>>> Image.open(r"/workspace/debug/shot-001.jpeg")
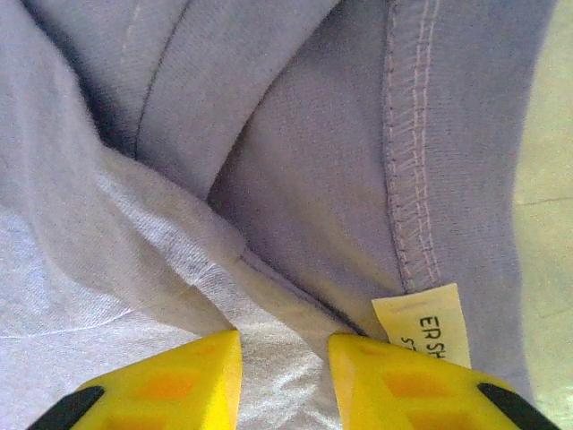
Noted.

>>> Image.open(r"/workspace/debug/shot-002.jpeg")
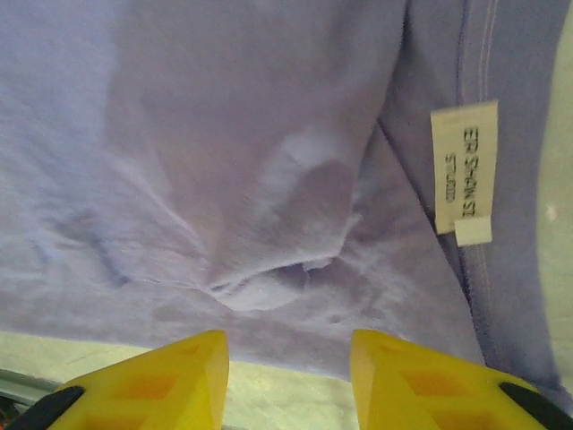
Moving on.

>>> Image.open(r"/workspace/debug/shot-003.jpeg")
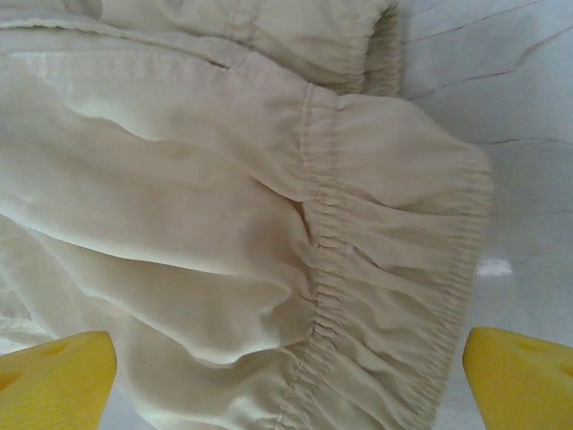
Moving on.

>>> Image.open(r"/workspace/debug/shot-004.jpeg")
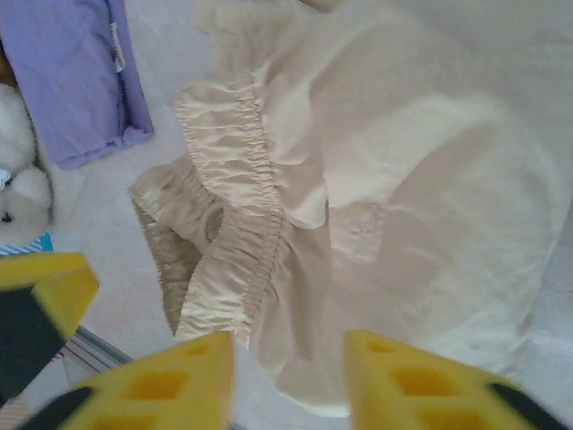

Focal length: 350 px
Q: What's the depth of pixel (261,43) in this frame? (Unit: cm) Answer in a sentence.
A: Measured from the camera, pixel (261,43) is 24.1 cm away.
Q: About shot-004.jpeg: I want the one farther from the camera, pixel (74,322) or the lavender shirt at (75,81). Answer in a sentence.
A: Of the two, pixel (74,322) and the lavender shirt at (75,81), the farther is the lavender shirt at (75,81).
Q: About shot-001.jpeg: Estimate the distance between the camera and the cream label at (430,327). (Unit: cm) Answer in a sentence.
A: The cream label at (430,327) appears at a camera distance of 7.8 cm.
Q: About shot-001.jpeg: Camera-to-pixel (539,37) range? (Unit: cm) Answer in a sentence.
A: The range from the camera to pixel (539,37) is 5.2 cm.
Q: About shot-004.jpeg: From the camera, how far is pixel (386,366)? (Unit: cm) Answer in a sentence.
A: The picture puts pixel (386,366) at a depth of 7.0 cm.
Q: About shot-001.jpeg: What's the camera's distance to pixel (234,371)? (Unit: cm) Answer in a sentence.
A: The distance between the lens and pixel (234,371) is 8.3 cm.
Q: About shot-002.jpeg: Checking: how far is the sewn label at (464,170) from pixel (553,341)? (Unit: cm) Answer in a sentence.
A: Between the sewn label at (464,170) and pixel (553,341), the distance is 7.4 cm.
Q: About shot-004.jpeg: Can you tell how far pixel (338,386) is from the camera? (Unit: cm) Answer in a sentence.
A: Looking through the camera, pixel (338,386) is about 18.8 cm away.
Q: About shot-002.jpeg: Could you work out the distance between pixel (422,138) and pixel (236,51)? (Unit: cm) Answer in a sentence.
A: The 3D distance between pixel (422,138) and pixel (236,51) comes to 6.5 cm.
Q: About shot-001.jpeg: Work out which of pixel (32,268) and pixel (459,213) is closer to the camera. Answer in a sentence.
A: Of pixel (32,268) and pixel (459,213), the one in front from the camera's view is pixel (459,213).
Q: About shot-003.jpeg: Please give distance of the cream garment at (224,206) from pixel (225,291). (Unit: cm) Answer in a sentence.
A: The distance of the cream garment at (224,206) from pixel (225,291) is about 2.8 cm.
